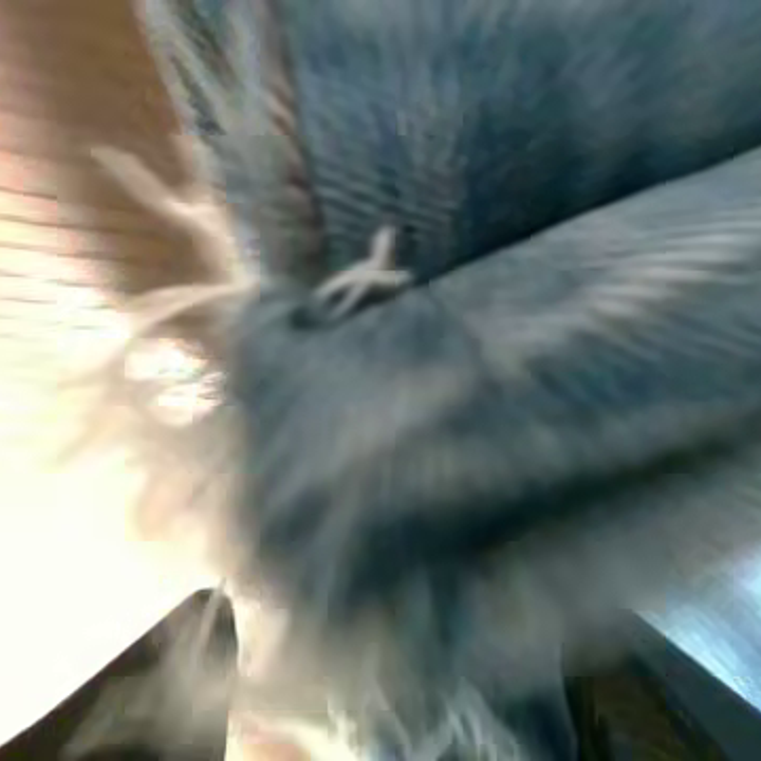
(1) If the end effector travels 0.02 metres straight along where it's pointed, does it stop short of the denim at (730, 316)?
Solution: Yes.
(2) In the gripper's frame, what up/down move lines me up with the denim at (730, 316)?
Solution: Up: 0.032 metres.
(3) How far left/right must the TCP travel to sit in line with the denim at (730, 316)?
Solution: Right: 0.055 metres.
